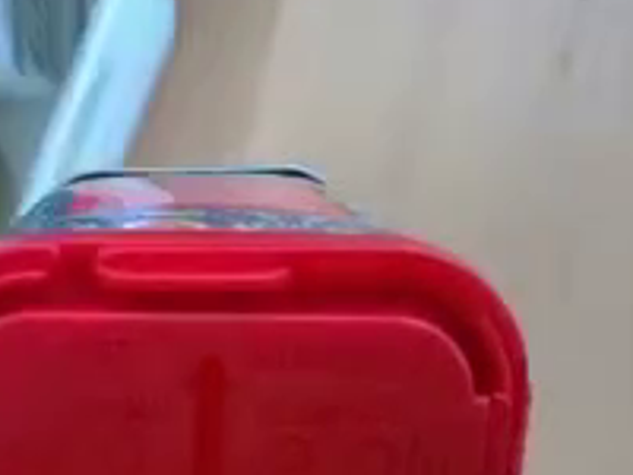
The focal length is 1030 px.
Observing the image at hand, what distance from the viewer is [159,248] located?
75 millimetres

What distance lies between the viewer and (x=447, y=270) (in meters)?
0.078

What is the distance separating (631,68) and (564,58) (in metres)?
0.016

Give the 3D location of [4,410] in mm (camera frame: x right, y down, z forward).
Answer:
(-23, 13, 73)

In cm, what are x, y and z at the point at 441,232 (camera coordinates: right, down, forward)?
(3.2, 0.0, 29.5)

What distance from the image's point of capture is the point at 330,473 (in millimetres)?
77

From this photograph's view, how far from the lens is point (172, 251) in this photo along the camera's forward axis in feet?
0.245

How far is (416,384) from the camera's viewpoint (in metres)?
0.077

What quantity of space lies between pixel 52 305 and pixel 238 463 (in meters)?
0.018

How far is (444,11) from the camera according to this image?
29.2cm

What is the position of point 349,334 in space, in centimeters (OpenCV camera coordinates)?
(0.2, 0.7, 7.6)

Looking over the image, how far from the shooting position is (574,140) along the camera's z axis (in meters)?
0.291

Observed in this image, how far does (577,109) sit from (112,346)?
0.234 metres

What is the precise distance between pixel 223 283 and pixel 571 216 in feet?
0.750

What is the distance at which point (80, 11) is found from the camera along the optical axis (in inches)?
9.48

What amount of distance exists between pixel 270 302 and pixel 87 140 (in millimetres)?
184

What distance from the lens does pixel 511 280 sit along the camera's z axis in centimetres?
29.4
